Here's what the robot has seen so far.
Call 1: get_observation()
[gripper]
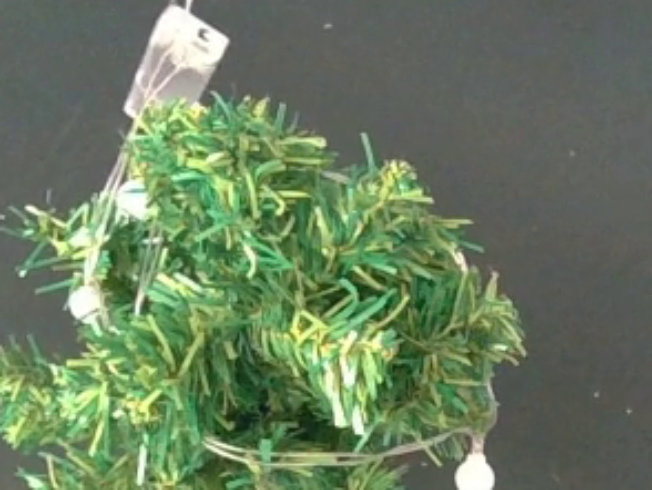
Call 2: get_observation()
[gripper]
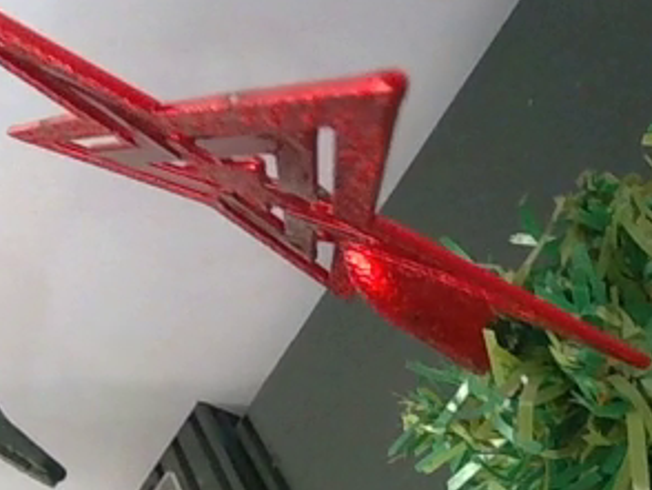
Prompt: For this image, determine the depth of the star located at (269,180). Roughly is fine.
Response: Approx. 93 mm

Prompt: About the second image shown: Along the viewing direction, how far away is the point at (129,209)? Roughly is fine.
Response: Approx. 660 mm

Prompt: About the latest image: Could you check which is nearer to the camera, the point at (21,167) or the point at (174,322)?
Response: The point at (21,167)

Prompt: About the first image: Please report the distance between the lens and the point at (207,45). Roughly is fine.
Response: Approx. 427 mm

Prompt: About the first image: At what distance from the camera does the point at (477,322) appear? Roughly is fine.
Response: Approx. 297 mm

